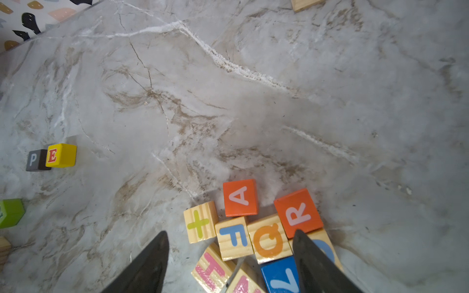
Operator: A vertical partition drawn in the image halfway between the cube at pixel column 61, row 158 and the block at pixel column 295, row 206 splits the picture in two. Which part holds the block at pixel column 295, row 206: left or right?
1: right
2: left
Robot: 1
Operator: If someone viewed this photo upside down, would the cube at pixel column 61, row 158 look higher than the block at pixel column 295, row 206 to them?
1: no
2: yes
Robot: 1
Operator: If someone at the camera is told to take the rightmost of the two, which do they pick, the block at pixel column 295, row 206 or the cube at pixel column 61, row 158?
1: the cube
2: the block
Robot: 2
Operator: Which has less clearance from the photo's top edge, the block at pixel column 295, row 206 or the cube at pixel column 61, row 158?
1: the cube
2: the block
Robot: 1
